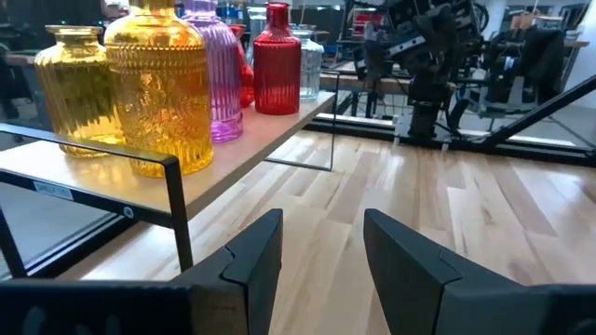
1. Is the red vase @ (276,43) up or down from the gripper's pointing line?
up
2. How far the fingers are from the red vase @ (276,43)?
~28.8cm
